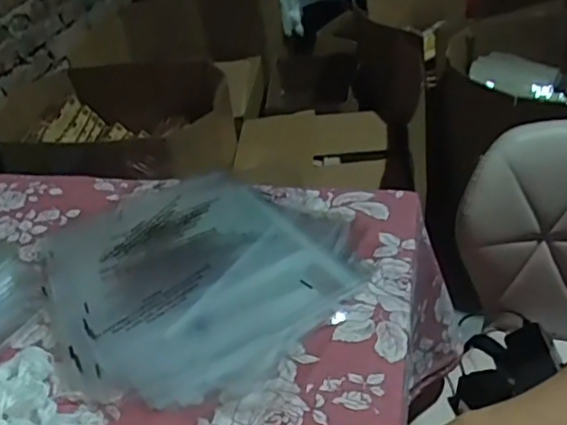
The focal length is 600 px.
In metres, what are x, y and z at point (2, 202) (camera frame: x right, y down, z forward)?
(-0.315, -0.012, 0.673)

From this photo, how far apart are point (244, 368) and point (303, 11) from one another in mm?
1891

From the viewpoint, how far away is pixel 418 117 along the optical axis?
109.0 cm

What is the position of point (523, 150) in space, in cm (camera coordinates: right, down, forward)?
(31.4, -8.1, 78.3)

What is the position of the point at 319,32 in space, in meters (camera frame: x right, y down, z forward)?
(0.126, -0.626, 2.084)

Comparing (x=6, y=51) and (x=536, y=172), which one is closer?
(x=536, y=172)

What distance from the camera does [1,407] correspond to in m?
0.43

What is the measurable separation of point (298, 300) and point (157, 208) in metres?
0.21

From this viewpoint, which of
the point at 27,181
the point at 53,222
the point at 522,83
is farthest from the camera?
the point at 522,83

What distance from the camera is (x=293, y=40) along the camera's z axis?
7.026ft

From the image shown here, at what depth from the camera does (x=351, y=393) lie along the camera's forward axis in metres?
0.43

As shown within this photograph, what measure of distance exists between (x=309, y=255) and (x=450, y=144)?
0.67 metres

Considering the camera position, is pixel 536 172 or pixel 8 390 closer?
pixel 8 390

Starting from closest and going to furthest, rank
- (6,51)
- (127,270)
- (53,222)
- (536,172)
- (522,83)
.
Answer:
(127,270) < (53,222) < (536,172) < (522,83) < (6,51)

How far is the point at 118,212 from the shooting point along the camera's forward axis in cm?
64.0

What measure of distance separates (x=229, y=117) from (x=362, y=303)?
1038 millimetres

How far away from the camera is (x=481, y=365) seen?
85.1cm

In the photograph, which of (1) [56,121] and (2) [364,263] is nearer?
(2) [364,263]

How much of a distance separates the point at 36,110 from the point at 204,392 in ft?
4.30

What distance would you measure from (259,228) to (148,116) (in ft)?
3.86

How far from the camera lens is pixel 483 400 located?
2.487 feet

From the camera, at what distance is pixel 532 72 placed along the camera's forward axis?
4.479 feet

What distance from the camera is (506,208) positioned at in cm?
80.0
